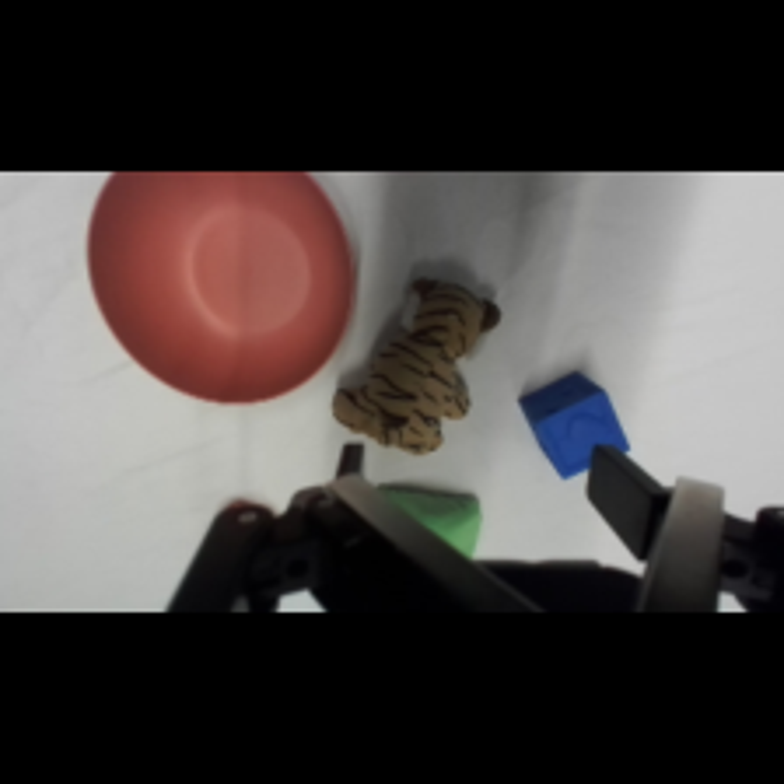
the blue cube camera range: 0.317 m.
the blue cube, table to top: 0.053 m.
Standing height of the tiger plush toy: 0.088 m.
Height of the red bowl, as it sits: 0.056 m.
